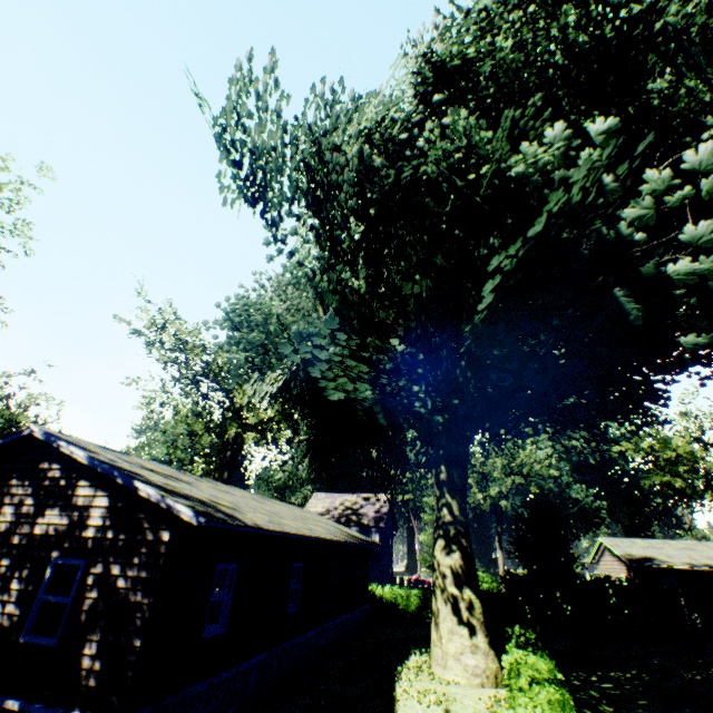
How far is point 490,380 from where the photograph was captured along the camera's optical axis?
10.7 m

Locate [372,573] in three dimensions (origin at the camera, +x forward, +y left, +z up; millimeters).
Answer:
(38219, -1732, -23230)

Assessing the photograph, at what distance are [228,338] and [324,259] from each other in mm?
5261

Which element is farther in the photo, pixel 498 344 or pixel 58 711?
pixel 498 344

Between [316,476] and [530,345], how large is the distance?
76079mm

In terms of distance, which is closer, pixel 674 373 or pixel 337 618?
pixel 674 373

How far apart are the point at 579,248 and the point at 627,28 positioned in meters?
5.67

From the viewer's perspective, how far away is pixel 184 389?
29.7 meters

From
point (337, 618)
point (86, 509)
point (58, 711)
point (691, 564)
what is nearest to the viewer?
point (58, 711)

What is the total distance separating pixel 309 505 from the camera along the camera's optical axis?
1934 inches

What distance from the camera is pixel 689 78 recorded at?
33.2 ft

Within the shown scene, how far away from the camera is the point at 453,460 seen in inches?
616

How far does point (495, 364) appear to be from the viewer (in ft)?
38.6

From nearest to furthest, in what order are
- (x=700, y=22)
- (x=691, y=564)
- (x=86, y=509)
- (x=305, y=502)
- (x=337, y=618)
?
1. (x=86, y=509)
2. (x=700, y=22)
3. (x=337, y=618)
4. (x=691, y=564)
5. (x=305, y=502)

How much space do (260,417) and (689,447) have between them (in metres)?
55.1

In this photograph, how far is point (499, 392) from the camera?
35.3 feet

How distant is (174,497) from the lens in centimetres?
817

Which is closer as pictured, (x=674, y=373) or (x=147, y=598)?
(x=147, y=598)

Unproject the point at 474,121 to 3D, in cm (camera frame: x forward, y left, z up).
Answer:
(860, -284, 566)

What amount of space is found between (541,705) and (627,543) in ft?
127

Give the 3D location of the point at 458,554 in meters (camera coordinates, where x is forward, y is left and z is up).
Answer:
(13.84, -3.96, -7.68)

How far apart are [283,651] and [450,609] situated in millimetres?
6184

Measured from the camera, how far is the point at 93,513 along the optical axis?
29.1 ft
